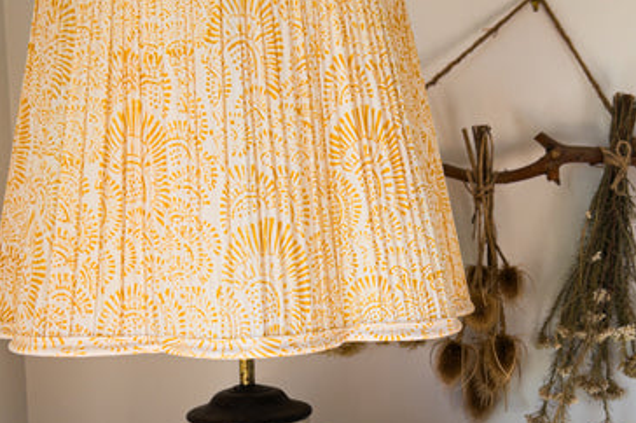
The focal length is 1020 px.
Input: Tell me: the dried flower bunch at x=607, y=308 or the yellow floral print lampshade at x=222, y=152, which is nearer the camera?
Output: yellow floral print lampshade
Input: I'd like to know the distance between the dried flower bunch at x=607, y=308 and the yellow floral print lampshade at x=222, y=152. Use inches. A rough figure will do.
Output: 23
